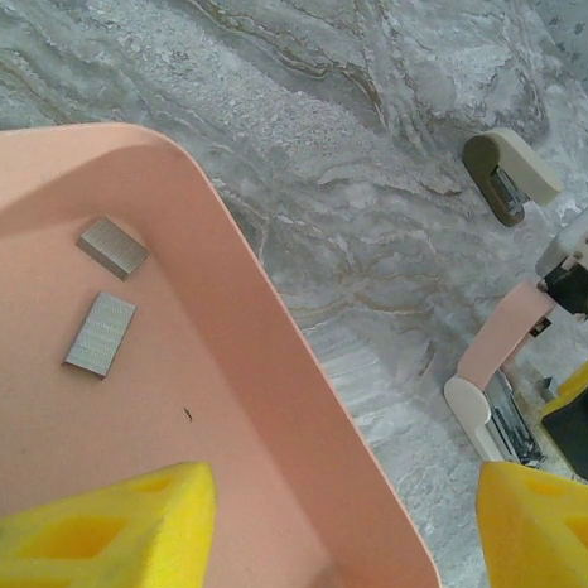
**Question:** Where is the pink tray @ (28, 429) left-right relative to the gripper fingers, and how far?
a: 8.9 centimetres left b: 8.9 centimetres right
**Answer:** a

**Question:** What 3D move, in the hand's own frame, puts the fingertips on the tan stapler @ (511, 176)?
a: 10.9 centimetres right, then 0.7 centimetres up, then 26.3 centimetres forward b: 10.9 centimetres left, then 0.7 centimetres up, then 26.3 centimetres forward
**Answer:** a

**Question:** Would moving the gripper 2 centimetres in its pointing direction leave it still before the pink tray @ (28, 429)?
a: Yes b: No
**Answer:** a

